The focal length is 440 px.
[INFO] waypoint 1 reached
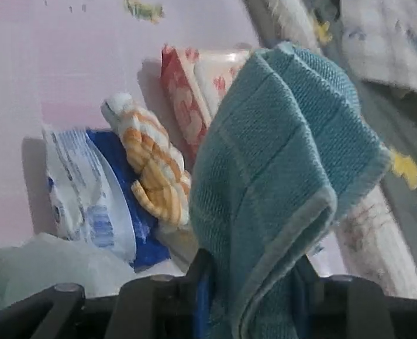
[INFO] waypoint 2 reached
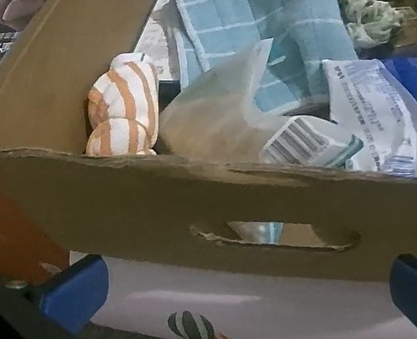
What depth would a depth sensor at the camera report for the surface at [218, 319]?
0.248 m.
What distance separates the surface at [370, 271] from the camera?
0.214 m.
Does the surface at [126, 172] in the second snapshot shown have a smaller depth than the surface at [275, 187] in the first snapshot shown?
No.
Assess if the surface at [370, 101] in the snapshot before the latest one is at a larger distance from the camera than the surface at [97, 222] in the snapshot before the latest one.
Yes.
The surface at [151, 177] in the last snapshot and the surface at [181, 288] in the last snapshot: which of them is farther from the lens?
The surface at [181, 288] in the last snapshot.
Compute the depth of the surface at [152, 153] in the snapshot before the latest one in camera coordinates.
0.337 m.
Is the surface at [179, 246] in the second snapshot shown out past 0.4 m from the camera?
No.
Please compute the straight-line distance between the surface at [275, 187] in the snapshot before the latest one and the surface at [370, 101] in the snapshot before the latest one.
0.543 m.
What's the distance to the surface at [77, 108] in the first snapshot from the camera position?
0.414 m.
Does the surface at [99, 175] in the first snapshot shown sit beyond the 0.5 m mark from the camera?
No.
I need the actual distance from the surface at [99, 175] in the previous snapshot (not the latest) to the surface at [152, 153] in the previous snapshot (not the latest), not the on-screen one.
0.046 m.
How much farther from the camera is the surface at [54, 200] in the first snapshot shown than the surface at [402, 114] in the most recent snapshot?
0.102 m.
